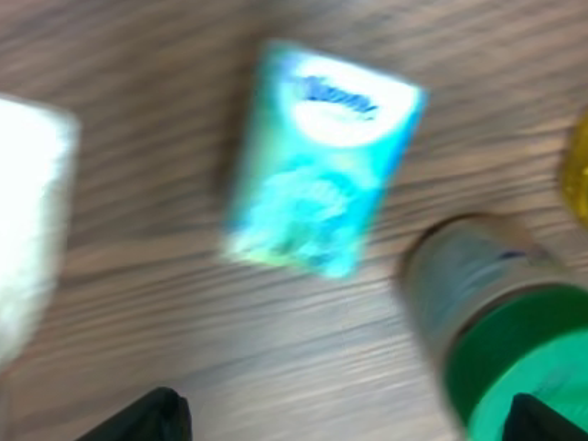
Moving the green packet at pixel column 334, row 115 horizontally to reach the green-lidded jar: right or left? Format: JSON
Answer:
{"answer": "right"}
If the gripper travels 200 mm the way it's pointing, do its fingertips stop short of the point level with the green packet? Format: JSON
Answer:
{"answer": false}
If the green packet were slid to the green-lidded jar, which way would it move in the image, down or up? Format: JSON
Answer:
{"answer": "down"}
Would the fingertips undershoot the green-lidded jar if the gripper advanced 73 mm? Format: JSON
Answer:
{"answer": false}
